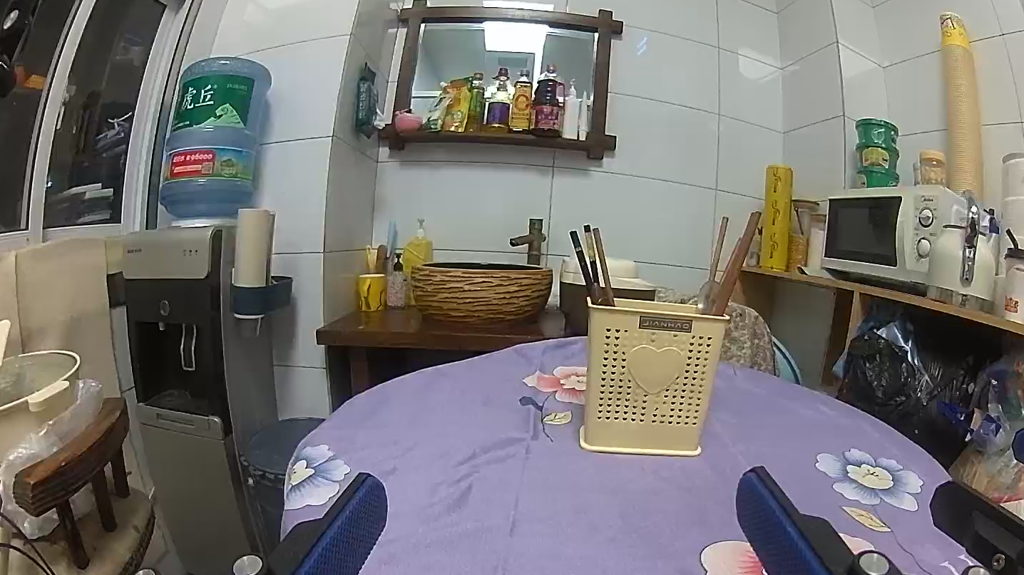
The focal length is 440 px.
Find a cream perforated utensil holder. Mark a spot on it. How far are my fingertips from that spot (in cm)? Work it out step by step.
Where the fingertips would meet: at (559, 463), depth ≈ 13.1 cm
Cream perforated utensil holder: at (652, 355), depth ≈ 42.0 cm
Forward = object depth - fingertip depth = 42.0 - 13.1 = 28.9 cm
Right of the fingertips ≈ 9.0 cm
Down from the fingertips ≈ -2.9 cm
Distance = √(forward² + right² + down²) = √(28.9² + 9.0² + (-2.9)²) = 30.4 cm
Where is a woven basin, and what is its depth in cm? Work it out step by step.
Position in the image: (478, 293)
Opposite edges: (479, 323), (482, 262)
Size in pixels = √((482 - 479)² + (323 - 262)²) = 61 px
Actual size ≈ 14.3 cm
Distance from the camera = focal length · actual size / size in pixels = 440 · 14.3 / 61 = 103.1 cm
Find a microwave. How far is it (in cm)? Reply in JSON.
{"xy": [882, 232], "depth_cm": 87.4}
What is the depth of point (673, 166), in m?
1.395
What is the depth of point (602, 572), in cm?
27.0
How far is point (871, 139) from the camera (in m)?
0.919
